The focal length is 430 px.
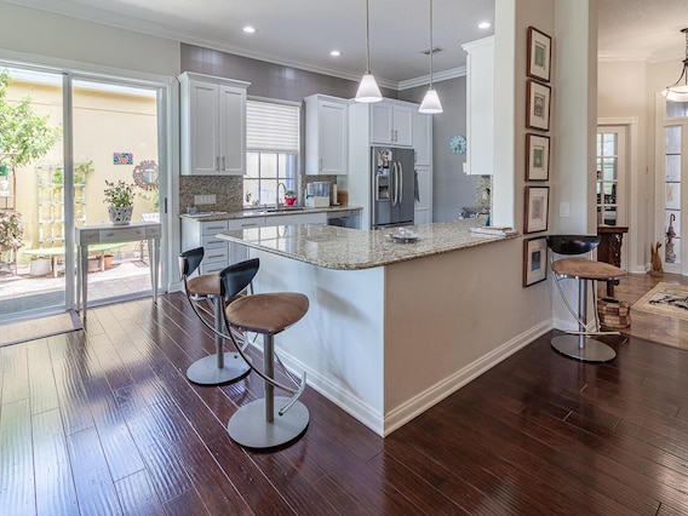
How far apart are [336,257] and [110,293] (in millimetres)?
3792

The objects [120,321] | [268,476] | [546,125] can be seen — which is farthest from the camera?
[120,321]

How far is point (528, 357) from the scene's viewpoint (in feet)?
10.3

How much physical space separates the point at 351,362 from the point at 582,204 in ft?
7.91

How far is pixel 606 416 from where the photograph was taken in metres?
2.32

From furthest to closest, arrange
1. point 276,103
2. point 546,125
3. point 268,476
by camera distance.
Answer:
point 276,103, point 546,125, point 268,476

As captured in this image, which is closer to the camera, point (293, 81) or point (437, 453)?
point (437, 453)

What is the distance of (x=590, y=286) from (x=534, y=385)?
1.73 metres

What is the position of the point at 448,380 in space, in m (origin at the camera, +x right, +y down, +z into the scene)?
(0.65, 0.76, 2.63)

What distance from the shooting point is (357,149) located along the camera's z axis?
6.28 meters

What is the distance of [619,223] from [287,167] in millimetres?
4889

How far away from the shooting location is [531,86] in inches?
126

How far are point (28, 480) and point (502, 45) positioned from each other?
3.80m

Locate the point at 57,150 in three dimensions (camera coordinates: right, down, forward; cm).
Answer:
(-289, -109, 443)

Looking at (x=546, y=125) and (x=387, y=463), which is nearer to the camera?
(x=387, y=463)

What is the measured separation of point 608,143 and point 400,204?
123 inches

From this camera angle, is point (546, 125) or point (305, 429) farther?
point (546, 125)

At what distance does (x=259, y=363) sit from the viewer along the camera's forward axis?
10.4 ft

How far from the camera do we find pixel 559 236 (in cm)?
336

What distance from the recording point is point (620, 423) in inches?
88.5

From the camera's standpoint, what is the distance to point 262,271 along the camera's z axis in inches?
128

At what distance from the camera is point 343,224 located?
631 cm

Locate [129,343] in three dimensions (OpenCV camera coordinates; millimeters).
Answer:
(-1761, 701, 3572)
